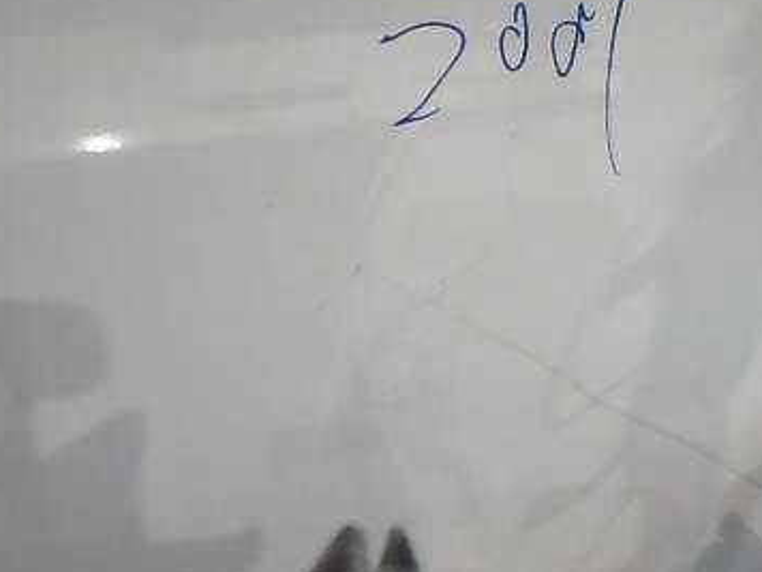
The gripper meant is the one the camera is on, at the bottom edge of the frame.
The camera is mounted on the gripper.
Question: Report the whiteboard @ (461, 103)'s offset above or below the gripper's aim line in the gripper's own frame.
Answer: Down 4.3cm.

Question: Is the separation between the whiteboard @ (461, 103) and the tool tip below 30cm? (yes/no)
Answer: Yes.

